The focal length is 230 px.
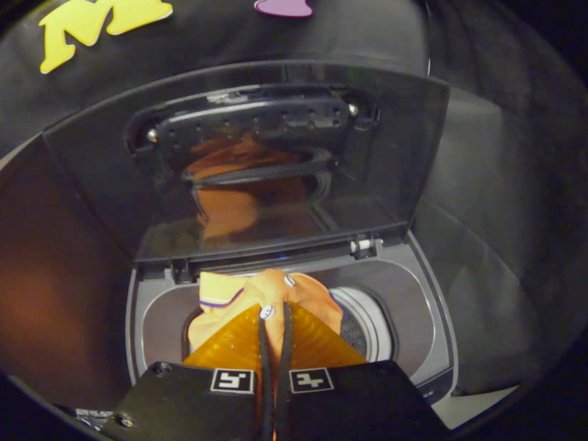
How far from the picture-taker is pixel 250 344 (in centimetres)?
9.1

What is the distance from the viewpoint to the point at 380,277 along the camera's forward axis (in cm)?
26.6

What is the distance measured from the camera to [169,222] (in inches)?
8.08

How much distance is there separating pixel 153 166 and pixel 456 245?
2.244 feet

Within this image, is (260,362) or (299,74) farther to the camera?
(299,74)

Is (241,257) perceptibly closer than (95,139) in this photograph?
No

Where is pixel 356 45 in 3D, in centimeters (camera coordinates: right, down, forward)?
(16.4, -48.2, 39.1)

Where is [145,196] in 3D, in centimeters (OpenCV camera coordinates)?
(-13.0, -2.3, 17.6)

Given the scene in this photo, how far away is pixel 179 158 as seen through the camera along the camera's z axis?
15.7 centimetres

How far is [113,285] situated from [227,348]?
0.264m

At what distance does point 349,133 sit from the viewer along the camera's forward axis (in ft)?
0.564

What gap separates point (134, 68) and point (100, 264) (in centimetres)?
47.3

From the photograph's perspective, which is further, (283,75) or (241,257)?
(241,257)

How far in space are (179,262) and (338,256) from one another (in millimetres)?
186

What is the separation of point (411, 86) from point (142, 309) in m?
0.393

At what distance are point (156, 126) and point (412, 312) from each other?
1.079 feet

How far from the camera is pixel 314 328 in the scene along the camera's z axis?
4.22 inches

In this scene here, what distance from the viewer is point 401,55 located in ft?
1.264

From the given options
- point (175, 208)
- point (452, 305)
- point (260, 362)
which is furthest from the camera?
point (452, 305)

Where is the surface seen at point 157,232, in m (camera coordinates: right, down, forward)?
(-0.140, 0.016, 0.212)

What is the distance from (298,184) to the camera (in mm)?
202

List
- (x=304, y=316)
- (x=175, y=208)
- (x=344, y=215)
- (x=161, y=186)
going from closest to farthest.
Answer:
(x=304, y=316) → (x=161, y=186) → (x=175, y=208) → (x=344, y=215)

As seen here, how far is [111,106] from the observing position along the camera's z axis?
0.107 m
